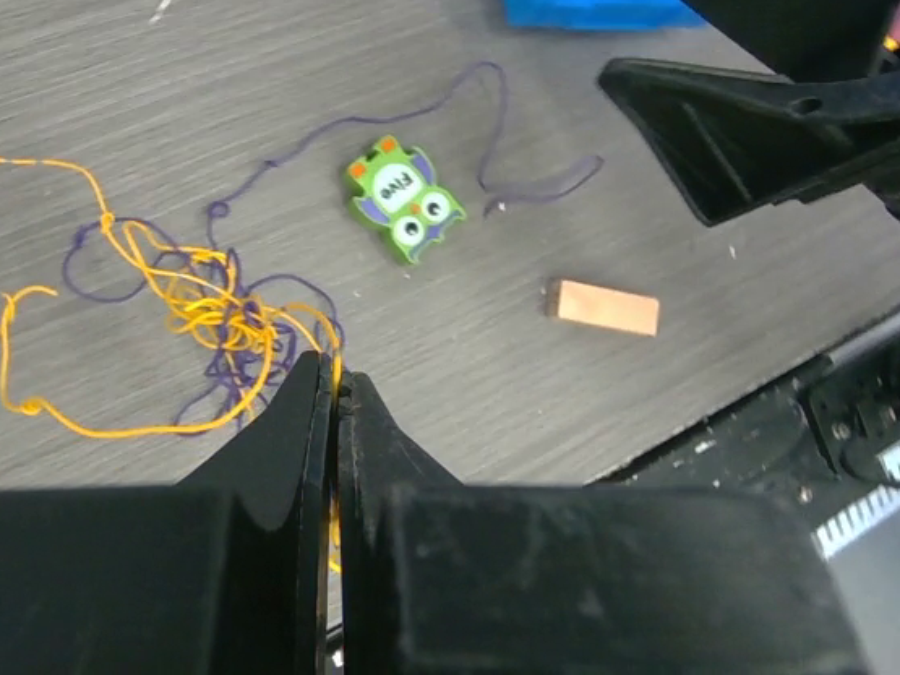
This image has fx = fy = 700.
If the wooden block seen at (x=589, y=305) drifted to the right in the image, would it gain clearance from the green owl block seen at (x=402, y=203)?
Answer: yes
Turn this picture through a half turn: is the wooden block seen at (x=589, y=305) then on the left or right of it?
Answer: left
